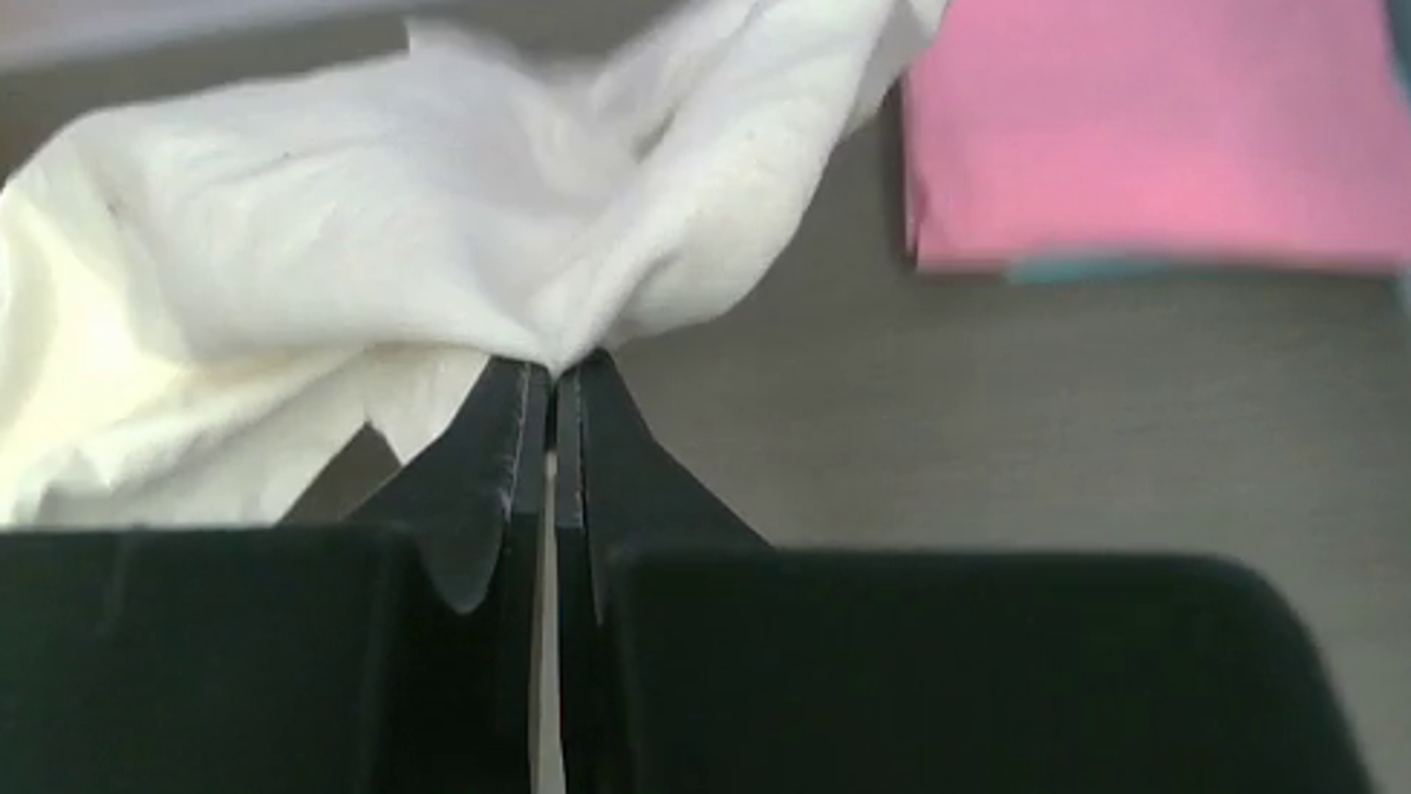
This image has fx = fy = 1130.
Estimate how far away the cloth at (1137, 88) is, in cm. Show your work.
True span ≈ 23.8 cm
Opposite edges: (904, 96), (1397, 80)
Span in pixels = sqrt((1397 - 904)^2 + (96 - 80)^2) = 493 px
Distance = focal length * true span / span in pixels = 1130 * 23.8 / 493 = 54.6 cm
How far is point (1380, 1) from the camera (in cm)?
57.5
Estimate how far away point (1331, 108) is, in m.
0.545
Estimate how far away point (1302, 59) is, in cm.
56.0
